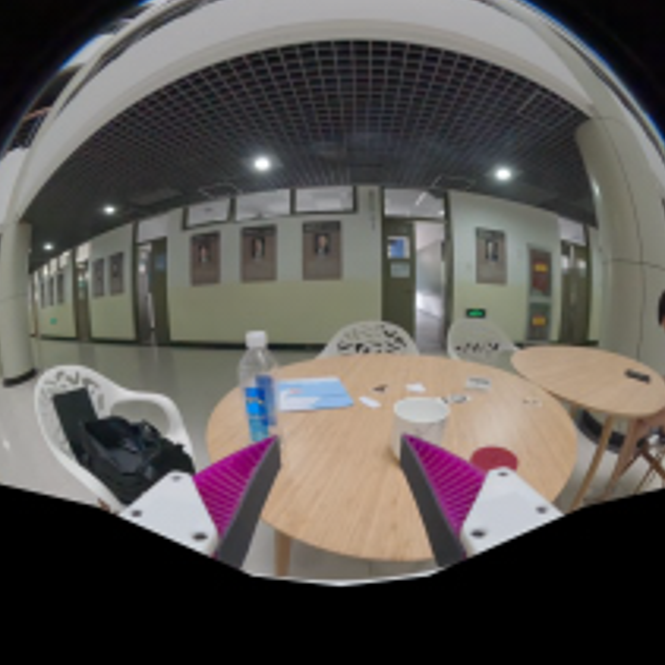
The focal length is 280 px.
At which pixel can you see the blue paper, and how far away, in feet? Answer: 313,395, 2 feet
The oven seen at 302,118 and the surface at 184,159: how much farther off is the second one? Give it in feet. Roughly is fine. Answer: I can't tell, because I don't see any oven.
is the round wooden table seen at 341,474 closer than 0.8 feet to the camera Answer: No
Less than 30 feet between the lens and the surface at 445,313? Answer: Yes
